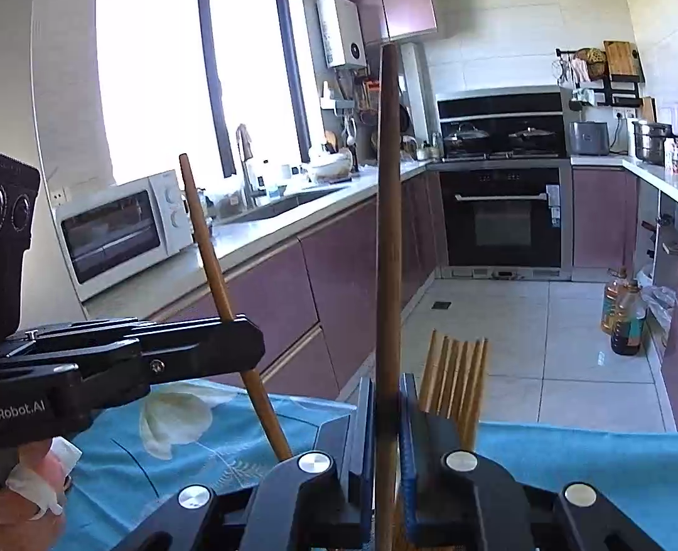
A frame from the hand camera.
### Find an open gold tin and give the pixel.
No open gold tin in this image.

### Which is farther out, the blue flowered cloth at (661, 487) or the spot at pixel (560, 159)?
spot at pixel (560, 159)

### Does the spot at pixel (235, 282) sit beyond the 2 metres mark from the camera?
No.

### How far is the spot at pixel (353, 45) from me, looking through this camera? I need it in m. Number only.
2.37

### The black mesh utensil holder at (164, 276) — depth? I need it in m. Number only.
Black mesh utensil holder not visible.

